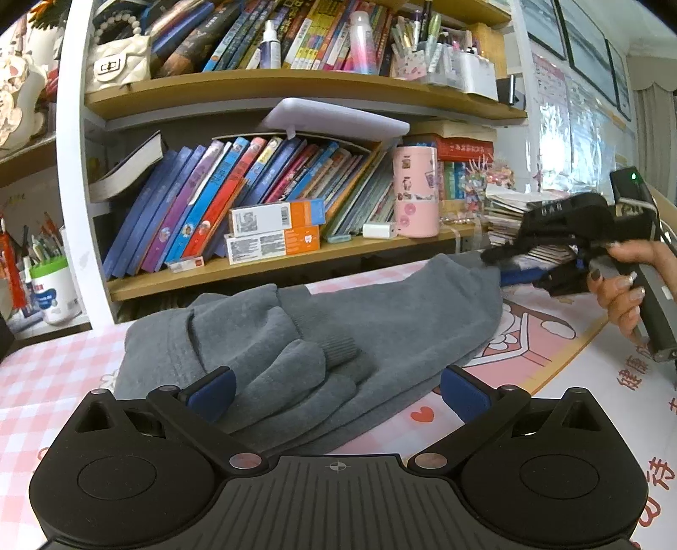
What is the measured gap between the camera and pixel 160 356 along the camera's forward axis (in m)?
0.171

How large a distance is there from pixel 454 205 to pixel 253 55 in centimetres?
56.2

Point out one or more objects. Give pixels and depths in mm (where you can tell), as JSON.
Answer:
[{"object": "pen pot", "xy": [53, 288]}, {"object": "pink tumbler", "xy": [415, 190], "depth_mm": 506}, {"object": "grey knit garment", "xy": [381, 321]}, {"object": "pink checked table", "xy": [42, 380]}]

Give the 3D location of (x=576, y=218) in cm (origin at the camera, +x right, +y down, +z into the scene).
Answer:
(19.9, -6.1, 20.6)

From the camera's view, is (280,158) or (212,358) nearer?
(212,358)

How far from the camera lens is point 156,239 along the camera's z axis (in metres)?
0.426

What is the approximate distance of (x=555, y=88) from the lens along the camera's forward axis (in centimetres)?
103.8

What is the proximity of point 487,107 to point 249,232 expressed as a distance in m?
0.576

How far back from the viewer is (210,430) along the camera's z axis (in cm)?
7.0

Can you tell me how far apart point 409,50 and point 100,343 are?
690 millimetres

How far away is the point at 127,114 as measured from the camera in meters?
0.371

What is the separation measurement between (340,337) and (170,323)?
4.72 inches

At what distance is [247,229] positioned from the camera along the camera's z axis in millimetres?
432

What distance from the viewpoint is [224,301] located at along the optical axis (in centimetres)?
22.1

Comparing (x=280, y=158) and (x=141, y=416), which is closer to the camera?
(x=141, y=416)

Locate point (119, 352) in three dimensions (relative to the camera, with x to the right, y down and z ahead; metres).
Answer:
(-0.247, 0.069, 0.287)

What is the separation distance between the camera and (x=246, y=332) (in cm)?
20.6

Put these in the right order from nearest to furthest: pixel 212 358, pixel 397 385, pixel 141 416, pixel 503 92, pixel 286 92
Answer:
pixel 141 416
pixel 212 358
pixel 397 385
pixel 286 92
pixel 503 92
